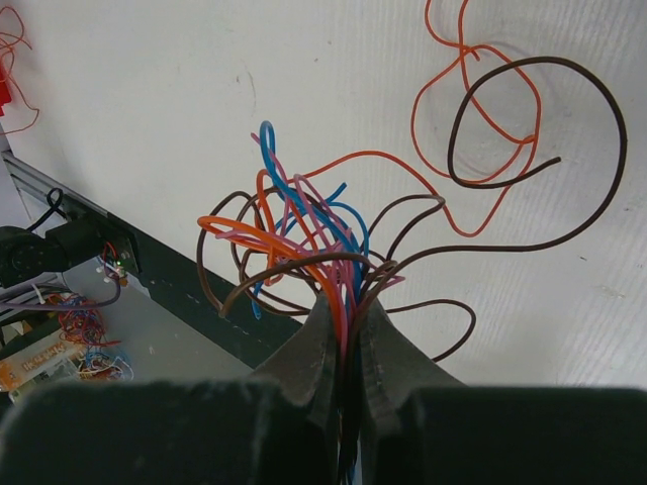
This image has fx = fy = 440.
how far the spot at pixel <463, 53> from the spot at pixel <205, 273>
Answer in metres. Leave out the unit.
0.403
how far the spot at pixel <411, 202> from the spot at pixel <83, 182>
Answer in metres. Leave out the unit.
0.548
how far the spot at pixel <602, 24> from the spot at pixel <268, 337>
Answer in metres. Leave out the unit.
0.434
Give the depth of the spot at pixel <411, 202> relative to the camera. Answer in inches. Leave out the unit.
12.0
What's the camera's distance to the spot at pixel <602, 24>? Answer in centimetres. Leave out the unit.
19.3
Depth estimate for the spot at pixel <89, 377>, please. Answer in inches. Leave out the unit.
38.2
